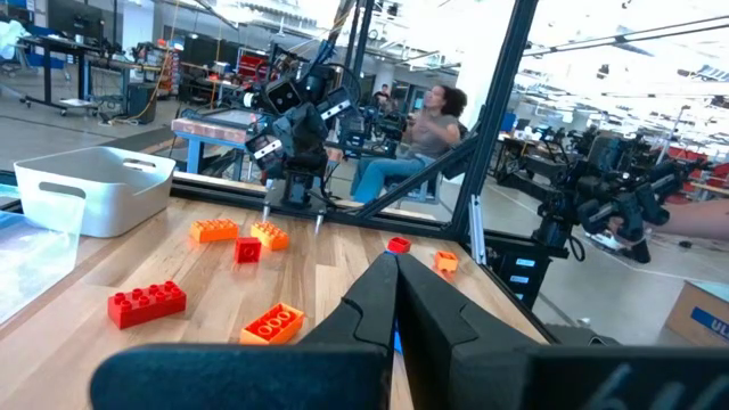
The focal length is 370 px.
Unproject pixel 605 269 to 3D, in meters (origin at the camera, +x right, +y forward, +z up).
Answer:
(2.333, 3.577, -0.596)

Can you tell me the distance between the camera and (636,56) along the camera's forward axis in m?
4.159

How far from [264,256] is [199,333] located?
0.646 feet

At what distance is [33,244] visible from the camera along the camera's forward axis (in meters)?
0.454

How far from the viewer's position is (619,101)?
14.273ft

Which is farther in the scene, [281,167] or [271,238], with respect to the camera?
[281,167]

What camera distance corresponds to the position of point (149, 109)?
4286 mm

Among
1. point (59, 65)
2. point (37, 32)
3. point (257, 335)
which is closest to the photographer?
point (257, 335)

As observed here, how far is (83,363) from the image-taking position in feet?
1.004

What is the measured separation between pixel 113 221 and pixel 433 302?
1.846 feet

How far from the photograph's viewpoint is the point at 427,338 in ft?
0.245

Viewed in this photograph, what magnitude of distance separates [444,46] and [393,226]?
13.381 feet

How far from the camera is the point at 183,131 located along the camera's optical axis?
1.674m

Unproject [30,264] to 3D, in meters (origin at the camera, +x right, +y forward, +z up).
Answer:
(-0.381, 0.413, -0.064)

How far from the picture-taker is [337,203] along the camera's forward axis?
31.72 inches

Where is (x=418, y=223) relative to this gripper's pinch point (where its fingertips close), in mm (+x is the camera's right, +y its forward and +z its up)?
(108, 739, -16)

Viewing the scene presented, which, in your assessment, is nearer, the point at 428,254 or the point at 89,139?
the point at 428,254

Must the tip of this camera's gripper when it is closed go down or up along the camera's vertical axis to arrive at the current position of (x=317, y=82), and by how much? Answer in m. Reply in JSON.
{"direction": "up", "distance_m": 0.243}

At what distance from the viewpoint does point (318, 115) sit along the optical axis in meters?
0.641

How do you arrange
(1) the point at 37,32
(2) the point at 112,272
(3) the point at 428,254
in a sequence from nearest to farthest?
(2) the point at 112,272, (3) the point at 428,254, (1) the point at 37,32

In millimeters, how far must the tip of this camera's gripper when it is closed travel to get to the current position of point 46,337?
376

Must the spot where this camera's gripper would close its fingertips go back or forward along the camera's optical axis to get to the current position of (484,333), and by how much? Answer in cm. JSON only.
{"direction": "back", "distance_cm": 4.7}

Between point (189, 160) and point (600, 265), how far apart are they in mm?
3809

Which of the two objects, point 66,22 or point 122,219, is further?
point 66,22

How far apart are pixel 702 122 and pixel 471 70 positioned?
2.623 m

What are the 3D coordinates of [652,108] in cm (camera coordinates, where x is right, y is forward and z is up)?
(334.6, 427.8, 116.9)

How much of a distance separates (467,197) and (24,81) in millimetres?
5817
